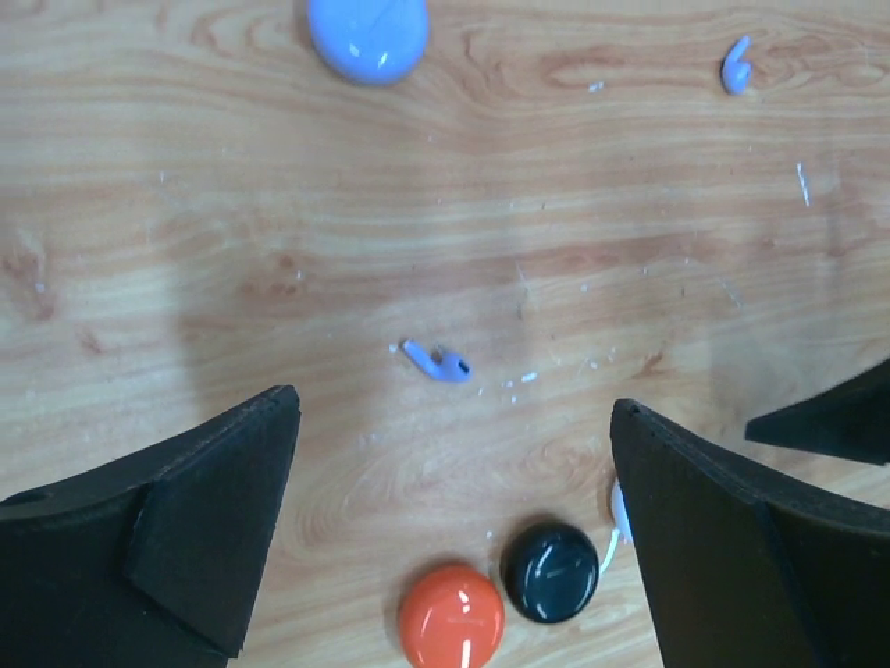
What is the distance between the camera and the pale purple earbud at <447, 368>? 24.6cm, roughly.
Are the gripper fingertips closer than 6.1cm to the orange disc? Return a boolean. false
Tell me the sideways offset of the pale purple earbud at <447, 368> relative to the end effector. Estimate: 0.4cm to the left.
